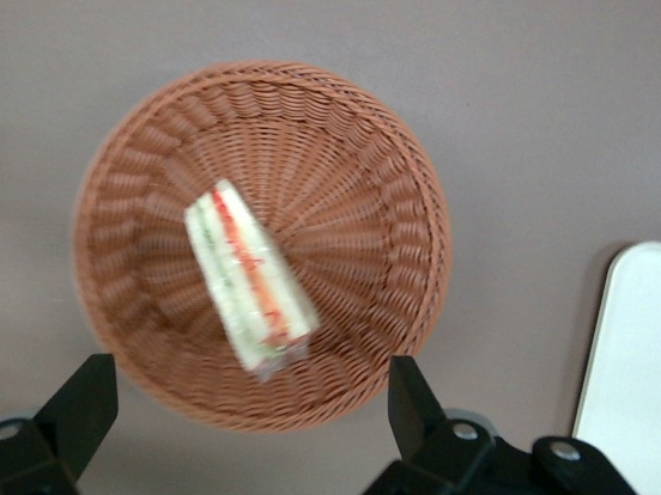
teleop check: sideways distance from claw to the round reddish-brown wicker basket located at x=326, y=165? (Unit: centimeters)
It comes to 4.3 cm to the right.
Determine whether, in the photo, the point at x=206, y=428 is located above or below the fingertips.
The point at x=206, y=428 appears below the fingertips in the photo.
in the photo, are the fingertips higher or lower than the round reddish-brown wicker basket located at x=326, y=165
In the photo, the fingertips appear lower than the round reddish-brown wicker basket located at x=326, y=165.
